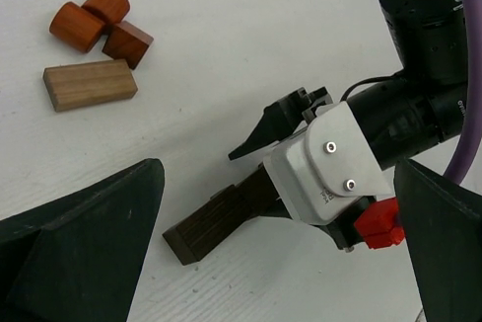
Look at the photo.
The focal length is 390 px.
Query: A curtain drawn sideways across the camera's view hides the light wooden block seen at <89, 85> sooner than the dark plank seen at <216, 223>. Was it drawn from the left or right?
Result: left
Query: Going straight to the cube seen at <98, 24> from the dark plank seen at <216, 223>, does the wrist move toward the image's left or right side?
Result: left
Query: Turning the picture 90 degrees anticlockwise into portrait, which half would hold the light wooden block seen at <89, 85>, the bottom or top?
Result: bottom
